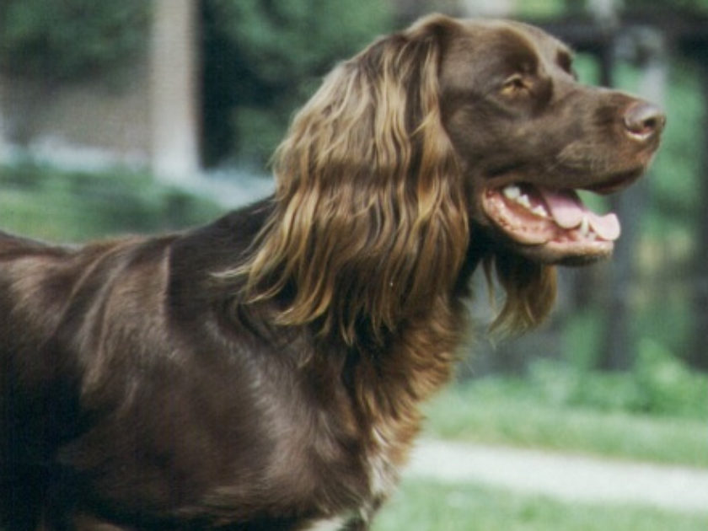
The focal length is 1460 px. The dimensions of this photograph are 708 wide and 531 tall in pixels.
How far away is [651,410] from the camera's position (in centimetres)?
1138

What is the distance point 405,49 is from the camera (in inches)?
155

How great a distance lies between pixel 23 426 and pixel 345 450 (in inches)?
37.0

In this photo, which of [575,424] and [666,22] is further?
[666,22]

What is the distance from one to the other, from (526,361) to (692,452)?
160 inches

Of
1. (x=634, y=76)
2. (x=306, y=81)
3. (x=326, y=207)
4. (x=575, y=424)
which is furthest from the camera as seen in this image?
(x=634, y=76)

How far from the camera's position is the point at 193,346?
3.81 metres

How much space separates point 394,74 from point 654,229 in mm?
12130

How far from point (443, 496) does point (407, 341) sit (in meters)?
3.20

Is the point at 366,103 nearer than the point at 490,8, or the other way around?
the point at 366,103

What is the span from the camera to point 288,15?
42.9 ft

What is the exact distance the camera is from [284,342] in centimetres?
385

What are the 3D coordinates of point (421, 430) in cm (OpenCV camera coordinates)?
(19, 46, 411)

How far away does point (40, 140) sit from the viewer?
1304cm

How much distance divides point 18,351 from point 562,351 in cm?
936

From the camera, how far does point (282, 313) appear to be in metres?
3.82

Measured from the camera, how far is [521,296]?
430 centimetres

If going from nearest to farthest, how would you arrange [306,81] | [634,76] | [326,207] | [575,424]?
[326,207], [575,424], [306,81], [634,76]

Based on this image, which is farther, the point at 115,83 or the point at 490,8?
the point at 490,8

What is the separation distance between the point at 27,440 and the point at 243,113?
9582mm

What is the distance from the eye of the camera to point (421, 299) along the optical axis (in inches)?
154

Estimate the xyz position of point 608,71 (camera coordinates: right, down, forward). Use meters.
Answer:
(2.22, -1.69, 12.73)

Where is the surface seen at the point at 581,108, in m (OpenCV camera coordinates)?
(0.62, -0.43, 3.96)
